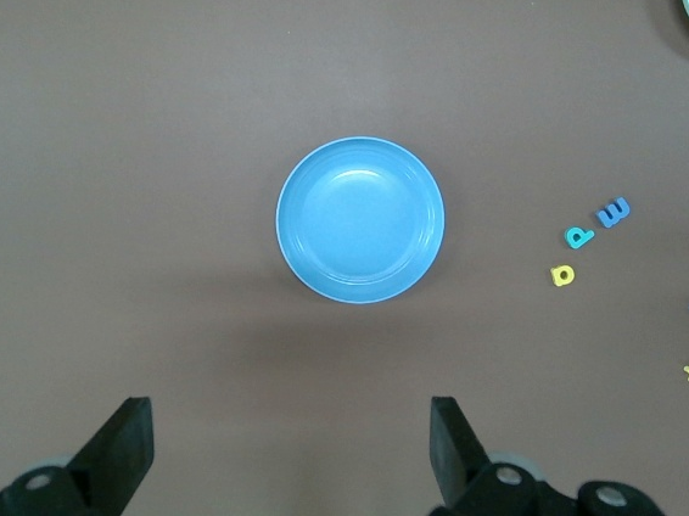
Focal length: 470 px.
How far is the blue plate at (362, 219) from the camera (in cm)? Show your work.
Physical size ~ 19.7 cm
Edge pixels: (300, 279), (419, 161)
Apparent size = sqrt((419 - 300)**2 + (279 - 161)**2) = 168 px
Depth = focal length * physical size / apparent size = 470 * 19.7 / 168 = 55.1 cm
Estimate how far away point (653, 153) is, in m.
0.570
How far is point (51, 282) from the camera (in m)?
0.584
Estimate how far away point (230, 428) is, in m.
0.611
